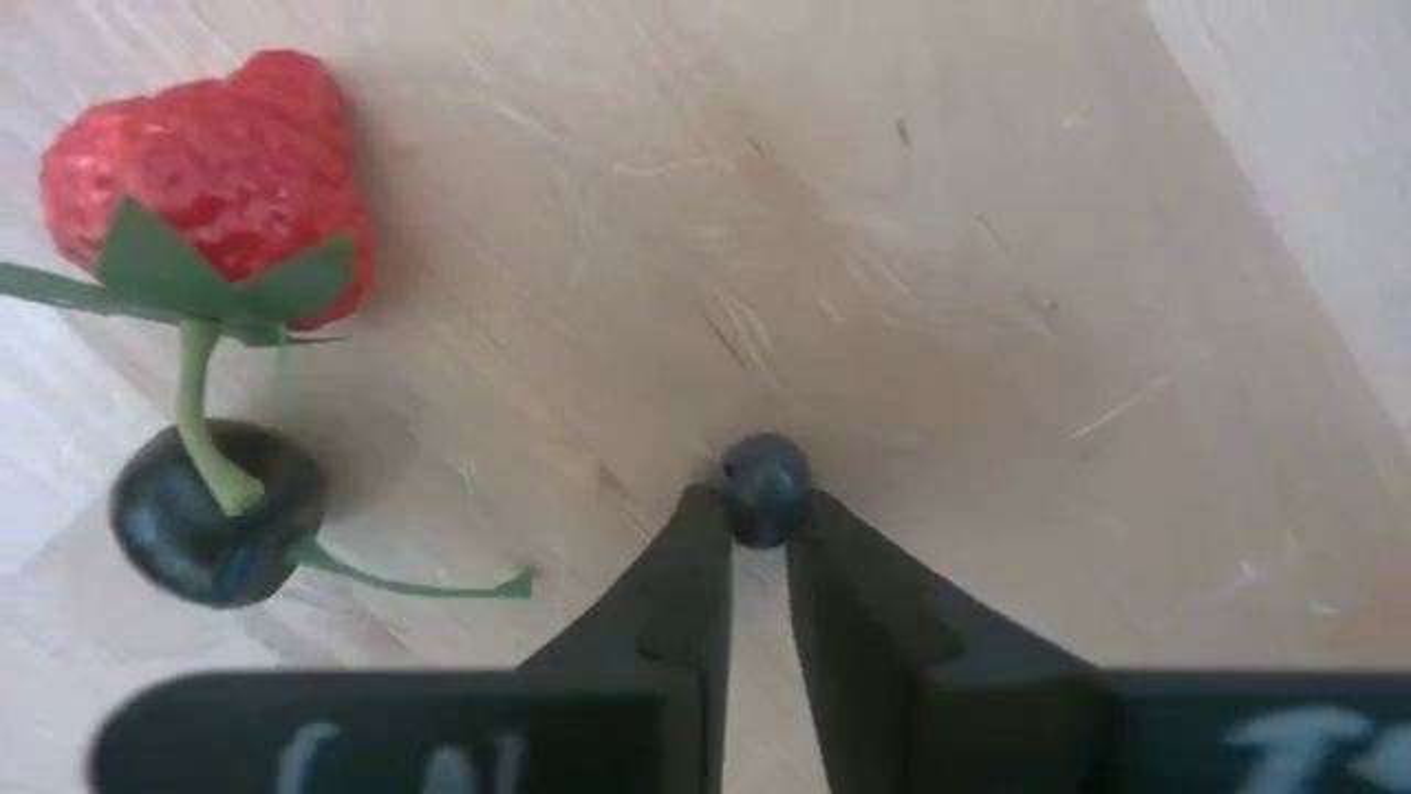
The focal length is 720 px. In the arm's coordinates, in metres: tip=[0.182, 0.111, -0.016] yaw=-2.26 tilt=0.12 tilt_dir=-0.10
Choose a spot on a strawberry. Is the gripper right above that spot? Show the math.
Strawberry: at (210, 177)
Spot straight below the gripper: (772, 516)
Offset right in the image ≈ -0.061 m
Offset up in the image ≈ 0.049 m
Image right, in the arm's axes = (cos(yaw), sin(yaw)) = (cos(-2.26), sin(-2.26)) = (-0.636, -0.772)
Image up, in the arm's axes = (-sin(yaw), cos(yaw)) = (0.772, -0.636)
Move = offset right * image right + offset up * image up = -0.061 * (-0.636, -0.772) + 0.049 * (0.772, -0.636) = (0.077, 0.016) m
Goal = tip + move = (0.182, 0.111) + (0.077, 0.016) = (0.259, 0.127) m
Length of the move = sqrt(0.077^2 + 0.016^2) = 0.079 m
Lined up (within 0.02 m)? 0.079 >= 0.02, so no
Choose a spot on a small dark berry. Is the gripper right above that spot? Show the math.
Small dark berry: at (766, 484)
Spot straight below the gripper: (772, 516)
Offset right in the image ≈ -0.001 m
Offset up in the image ≈ 0.008 m
Image right, in the arm's axes = (cos(yaw), sin(yaw)) = (cos(-2.26), sin(-2.26)) = (-0.636, -0.772)
Image up, in the arm's axes = (-sin(yaw), cos(yaw)) = (0.772, -0.636)
Move = offset right * image right + offset up * image up = -0.001 * (-0.636, -0.772) + 0.008 * (0.772, -0.636) = (0.007, -0.004) m
Goal = tip + move = (0.182, 0.111) + (0.007, -0.004) = (0.189, 0.107) m
Length of the move = sqrt(0.007^2 + (-0.004)^2) = 0.008 m
Lined up (within 0.02 m)? 0.008 < 0.02, so yes
